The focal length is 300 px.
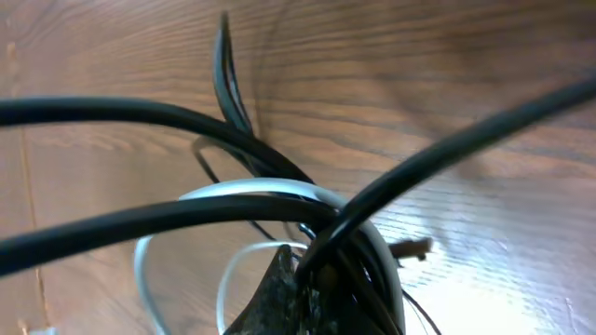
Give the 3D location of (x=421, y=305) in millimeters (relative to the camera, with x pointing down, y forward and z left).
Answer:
(89, 191, -80)

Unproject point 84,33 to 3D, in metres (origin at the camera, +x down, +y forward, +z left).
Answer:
(-0.193, 0.436, 0.308)

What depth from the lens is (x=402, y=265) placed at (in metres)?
0.195

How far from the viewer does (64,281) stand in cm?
62.5

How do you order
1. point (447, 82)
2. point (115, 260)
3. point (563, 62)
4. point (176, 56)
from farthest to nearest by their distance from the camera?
point (115, 260), point (176, 56), point (447, 82), point (563, 62)

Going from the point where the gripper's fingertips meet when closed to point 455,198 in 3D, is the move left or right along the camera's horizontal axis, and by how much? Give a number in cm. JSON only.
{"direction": "right", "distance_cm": 9.2}

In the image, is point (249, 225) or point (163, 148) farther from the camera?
point (163, 148)

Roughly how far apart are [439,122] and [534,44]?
55 mm

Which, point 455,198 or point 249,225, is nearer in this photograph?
point 455,198

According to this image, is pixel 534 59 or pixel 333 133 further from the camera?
pixel 333 133

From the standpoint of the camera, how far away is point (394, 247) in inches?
7.77

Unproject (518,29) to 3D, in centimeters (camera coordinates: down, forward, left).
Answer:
(-6.7, 14.7, -11.0)

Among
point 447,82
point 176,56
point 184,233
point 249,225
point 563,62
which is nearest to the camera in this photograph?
point 563,62

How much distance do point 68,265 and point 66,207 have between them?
12.6 cm

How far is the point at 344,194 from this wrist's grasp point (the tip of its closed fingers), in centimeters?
12.6

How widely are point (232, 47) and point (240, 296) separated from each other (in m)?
0.234

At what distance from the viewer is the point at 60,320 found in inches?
26.63

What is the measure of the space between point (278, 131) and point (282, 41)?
2.72 inches

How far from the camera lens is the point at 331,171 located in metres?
0.219

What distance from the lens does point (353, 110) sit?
8.02 inches

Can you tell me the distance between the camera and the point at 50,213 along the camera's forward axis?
62.7 cm

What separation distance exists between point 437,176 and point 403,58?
2.89 inches

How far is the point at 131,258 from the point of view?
1.403 ft

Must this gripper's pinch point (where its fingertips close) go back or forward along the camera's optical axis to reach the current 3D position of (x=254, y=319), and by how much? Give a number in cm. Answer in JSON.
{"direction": "back", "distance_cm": 3.5}

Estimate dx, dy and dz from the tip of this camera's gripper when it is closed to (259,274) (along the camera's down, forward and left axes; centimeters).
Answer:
(6.5, 18.2, 3.3)

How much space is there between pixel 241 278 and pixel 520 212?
23.3cm

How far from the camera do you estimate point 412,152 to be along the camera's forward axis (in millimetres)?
184
